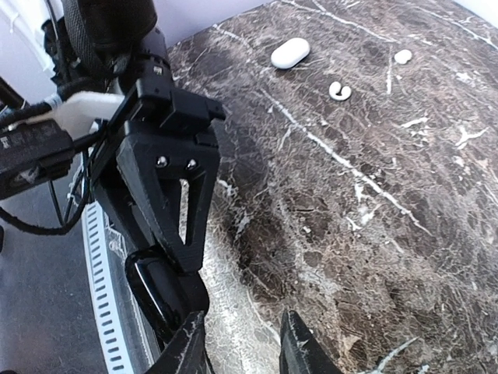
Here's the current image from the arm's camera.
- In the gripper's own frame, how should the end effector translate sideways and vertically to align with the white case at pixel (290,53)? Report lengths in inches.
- 2.7 inches to the right and 4.4 inches up.
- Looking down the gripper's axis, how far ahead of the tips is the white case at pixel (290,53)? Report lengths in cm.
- 33.6 centimetres.
